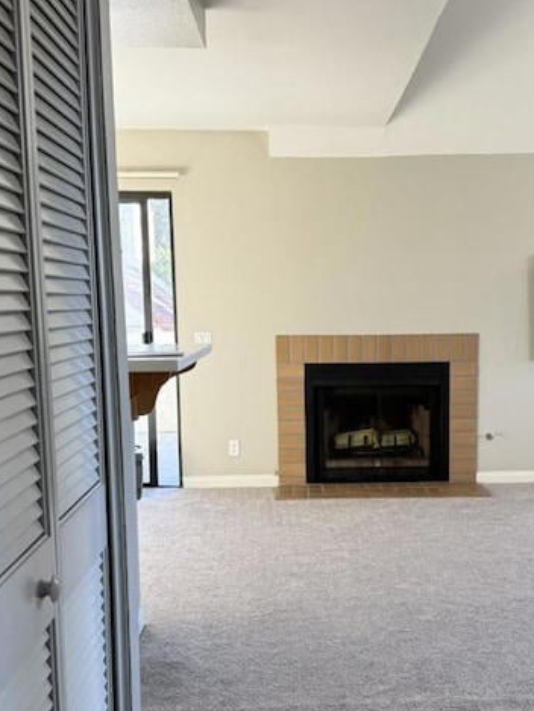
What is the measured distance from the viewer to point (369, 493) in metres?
5.55

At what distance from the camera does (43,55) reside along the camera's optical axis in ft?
4.19

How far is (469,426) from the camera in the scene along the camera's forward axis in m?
5.78

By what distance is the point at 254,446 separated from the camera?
590cm

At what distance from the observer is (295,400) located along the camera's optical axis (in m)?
5.83

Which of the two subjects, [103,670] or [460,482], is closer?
[103,670]

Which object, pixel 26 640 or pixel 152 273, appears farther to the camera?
pixel 152 273

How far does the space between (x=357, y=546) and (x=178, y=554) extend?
956mm

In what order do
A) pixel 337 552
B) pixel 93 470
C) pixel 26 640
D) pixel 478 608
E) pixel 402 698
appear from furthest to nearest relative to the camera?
pixel 337 552
pixel 478 608
pixel 402 698
pixel 93 470
pixel 26 640

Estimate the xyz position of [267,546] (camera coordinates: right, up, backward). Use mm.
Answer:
(4, -1040, -4395)

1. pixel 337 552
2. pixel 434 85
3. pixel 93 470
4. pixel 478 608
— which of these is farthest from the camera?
pixel 434 85

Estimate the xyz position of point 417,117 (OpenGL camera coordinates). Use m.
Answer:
(1.01, 1.57, -5.57)

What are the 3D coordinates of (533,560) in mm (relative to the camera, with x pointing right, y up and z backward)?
(1344, -1032, -3961)

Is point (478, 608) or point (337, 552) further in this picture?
point (337, 552)

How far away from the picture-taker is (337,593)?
3618 millimetres

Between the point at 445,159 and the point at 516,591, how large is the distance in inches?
130

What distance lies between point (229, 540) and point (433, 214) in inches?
108

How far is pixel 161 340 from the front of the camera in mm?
5880

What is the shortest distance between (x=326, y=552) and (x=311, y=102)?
2.56 meters

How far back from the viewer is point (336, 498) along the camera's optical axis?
5.46 m

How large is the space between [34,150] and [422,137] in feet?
15.9

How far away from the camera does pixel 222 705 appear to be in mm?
2585

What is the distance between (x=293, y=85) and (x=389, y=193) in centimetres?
152
